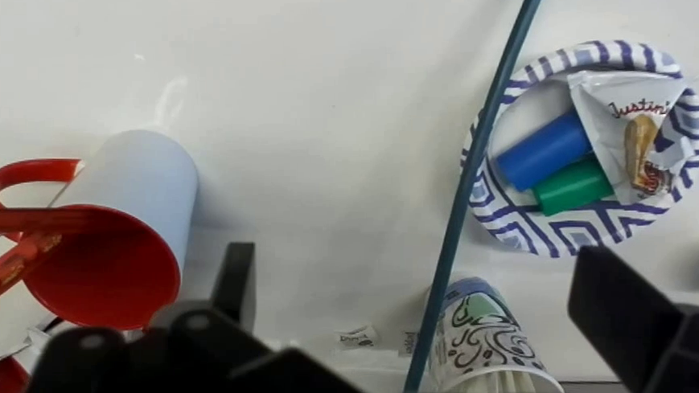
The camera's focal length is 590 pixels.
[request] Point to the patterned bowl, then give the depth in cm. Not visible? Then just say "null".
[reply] [555, 235], 42.5 cm
